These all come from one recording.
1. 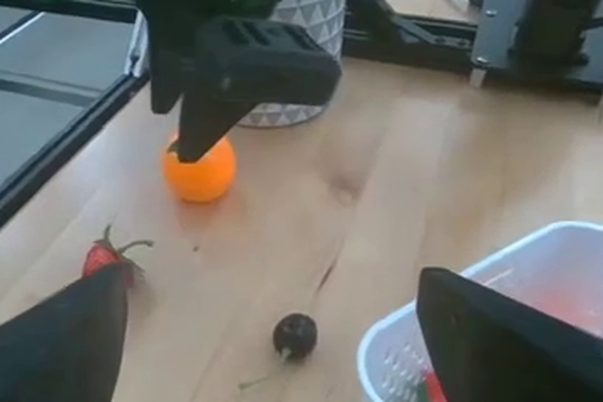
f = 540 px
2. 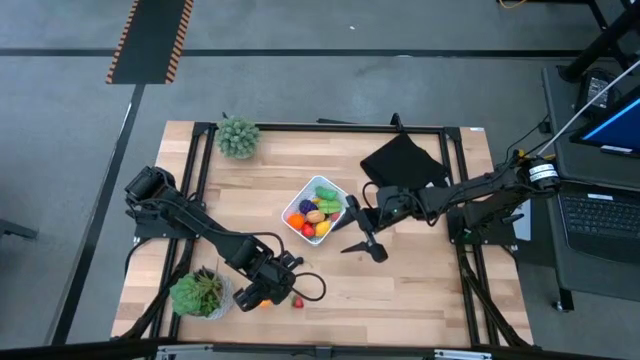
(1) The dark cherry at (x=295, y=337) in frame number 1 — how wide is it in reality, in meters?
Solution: Close to 0.024 metres.
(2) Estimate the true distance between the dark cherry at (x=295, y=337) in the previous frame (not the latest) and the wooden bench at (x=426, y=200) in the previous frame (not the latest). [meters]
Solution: It's about 0.167 metres.
